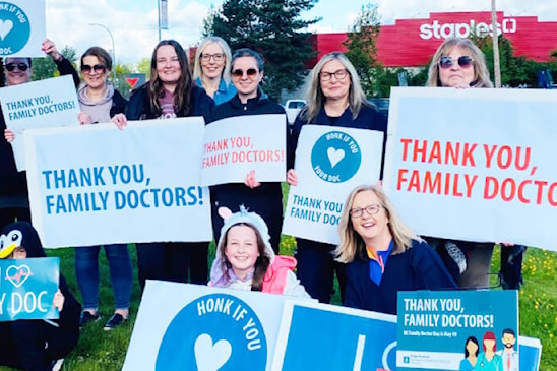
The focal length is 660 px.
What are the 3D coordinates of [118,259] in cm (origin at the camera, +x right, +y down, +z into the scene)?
(-134, 62, 546)

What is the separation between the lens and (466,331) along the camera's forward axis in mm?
3074

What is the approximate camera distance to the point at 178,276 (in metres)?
5.18

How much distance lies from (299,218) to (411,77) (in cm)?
4258

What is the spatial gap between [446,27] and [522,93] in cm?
4682

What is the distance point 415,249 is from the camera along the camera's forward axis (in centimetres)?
386

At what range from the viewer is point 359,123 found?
14.7 feet

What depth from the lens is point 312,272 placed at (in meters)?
4.66

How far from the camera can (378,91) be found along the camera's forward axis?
150 ft

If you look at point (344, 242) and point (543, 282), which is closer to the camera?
point (344, 242)

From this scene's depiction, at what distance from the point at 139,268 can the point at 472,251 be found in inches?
98.3

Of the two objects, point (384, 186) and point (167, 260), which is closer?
point (384, 186)

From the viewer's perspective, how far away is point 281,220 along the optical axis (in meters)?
4.85

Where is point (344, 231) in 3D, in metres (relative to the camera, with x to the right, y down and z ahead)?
(0.38, 0.27, 3.97)

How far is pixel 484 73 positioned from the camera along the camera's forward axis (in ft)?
14.8

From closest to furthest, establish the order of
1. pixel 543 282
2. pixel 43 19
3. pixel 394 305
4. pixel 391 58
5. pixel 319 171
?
1. pixel 394 305
2. pixel 319 171
3. pixel 43 19
4. pixel 543 282
5. pixel 391 58

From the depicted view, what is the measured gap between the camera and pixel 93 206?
4927 millimetres

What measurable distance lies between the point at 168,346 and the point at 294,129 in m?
1.75

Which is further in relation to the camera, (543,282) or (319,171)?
(543,282)

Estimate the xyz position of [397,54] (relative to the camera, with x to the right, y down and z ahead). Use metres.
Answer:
(8.29, -9.21, 48.34)

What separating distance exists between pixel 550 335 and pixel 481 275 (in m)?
1.48

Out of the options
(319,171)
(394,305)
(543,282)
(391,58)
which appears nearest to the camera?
(394,305)

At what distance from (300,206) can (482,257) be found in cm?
123
